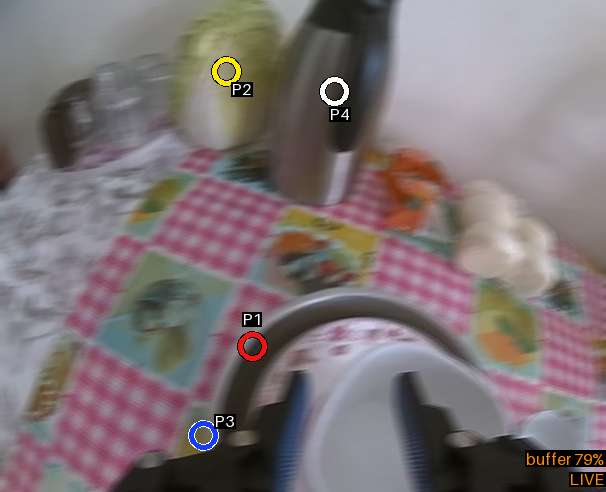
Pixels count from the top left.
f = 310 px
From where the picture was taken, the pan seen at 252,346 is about 211 millimeters away.
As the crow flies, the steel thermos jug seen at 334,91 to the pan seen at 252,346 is 237 millimeters.
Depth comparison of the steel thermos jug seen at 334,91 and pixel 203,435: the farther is the steel thermos jug seen at 334,91.
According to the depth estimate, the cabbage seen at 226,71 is 305 millimeters from the camera.
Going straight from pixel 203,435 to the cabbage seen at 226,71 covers 359 millimeters.
